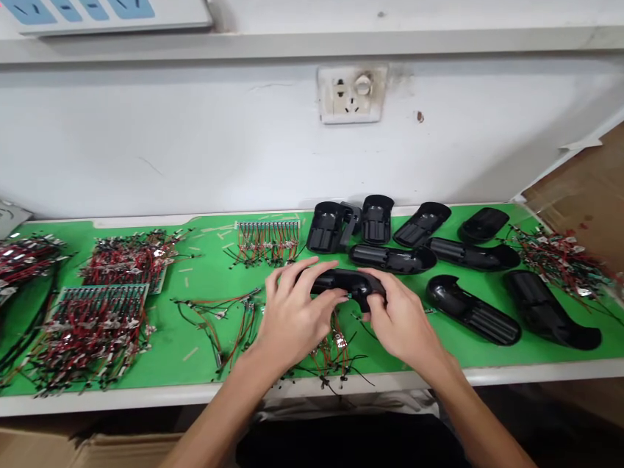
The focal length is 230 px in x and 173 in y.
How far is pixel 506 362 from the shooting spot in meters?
0.292

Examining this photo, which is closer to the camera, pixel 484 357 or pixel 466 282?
pixel 484 357

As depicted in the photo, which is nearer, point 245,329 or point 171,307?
point 245,329

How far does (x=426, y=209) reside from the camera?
44.1cm

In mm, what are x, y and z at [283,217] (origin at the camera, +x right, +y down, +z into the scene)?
(-56, -47, 487)

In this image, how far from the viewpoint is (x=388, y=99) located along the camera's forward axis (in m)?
0.301

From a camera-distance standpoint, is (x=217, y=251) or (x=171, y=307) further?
(x=217, y=251)

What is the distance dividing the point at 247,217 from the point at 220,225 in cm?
5.8

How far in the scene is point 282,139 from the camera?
1.194ft

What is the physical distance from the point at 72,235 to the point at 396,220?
657mm

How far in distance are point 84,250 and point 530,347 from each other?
0.763m

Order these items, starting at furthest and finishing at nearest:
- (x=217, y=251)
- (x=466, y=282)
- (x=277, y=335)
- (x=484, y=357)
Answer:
(x=217, y=251) → (x=466, y=282) → (x=484, y=357) → (x=277, y=335)

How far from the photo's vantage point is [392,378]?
29.5 cm

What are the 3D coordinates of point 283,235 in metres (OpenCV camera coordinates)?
(-0.054, 0.003, 0.453)

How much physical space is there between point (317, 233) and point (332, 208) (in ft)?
0.261

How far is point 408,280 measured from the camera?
0.377m

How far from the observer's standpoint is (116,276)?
0.417 meters

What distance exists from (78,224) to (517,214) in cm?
92.6

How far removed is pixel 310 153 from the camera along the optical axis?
1.280ft

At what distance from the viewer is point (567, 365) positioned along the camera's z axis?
0.286 metres

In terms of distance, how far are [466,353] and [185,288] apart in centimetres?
43.8

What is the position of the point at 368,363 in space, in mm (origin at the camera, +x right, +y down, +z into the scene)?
(75, 223, 304)

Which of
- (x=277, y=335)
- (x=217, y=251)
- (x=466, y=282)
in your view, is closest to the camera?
(x=277, y=335)
